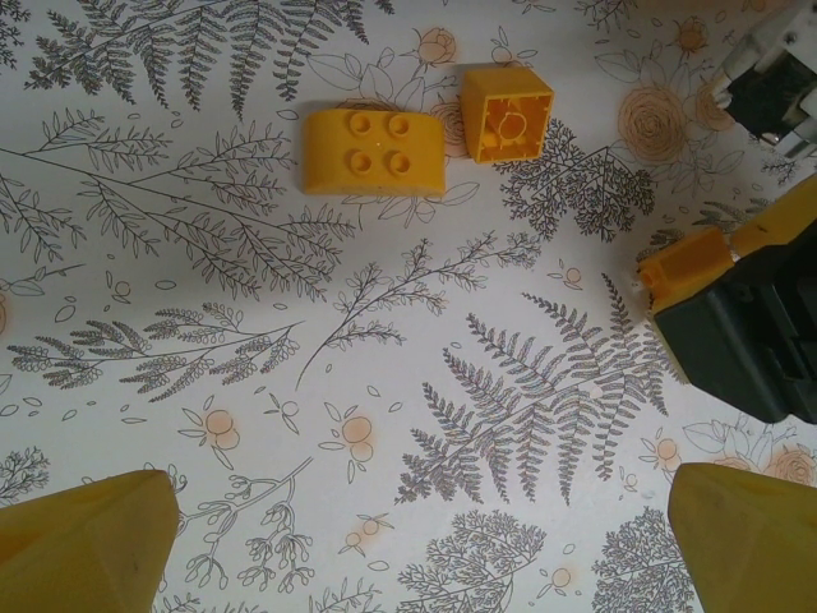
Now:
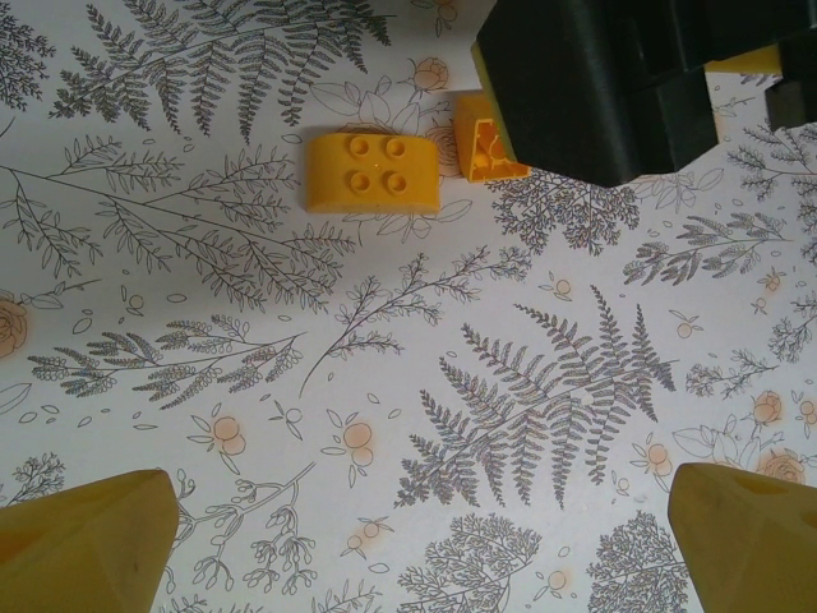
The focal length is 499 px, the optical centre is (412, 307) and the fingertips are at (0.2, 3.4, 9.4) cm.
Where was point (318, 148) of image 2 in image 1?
[316, 125]
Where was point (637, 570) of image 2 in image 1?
[643, 567]
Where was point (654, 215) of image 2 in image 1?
[669, 200]
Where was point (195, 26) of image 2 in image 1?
out of view
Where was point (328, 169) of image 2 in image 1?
[327, 147]
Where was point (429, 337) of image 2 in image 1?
[432, 327]
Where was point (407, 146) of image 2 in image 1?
[411, 123]
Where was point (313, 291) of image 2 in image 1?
[310, 278]
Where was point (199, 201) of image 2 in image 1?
[189, 181]
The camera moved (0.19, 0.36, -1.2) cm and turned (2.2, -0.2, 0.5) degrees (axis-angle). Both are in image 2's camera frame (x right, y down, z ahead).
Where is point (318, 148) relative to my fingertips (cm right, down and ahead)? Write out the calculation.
Match in image 1: (316, 125)
Lens distortion: small
Corrected for the turn = (316, 125) rotated by (-2.2, 0.2, -0.5) degrees = (318, 147)
Parallax in y = 147 − 148 = -1 px, too small to triangulate
Estimated depth ≈ 22.2 cm
Right of the camera = (x − centre x) × depth / focal length = (318 − 412) × 22.2 / 499 = -4.2 cm
Down from the camera = (y − centre y) × depth / focal length = (148 − 307) × 22.2 / 499 = -7.1 cm
From the fingertips = (right, down, depth) − fingertips = (-4.2, -7.1, 22.2) − (0.2, 3.4, 9.4) = (-4.4, -10.5, 12.8) cm
Between the fingers? no
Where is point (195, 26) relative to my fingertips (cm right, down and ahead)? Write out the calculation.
Match in image 1: out of view, so can't triangulate
Estimated depth ≈ 23.0 cm
Right of the camera ≈ -10.1 cm
Down from the camera ≈ -13.1 cm
From the fingertips = (right, down, depth) − fingertips = (-10.1, -13.1, 23.0) − (0.2, 3.4, 9.4) = (-10.3, -16.5, 13.6) cm
Between the fingers? no
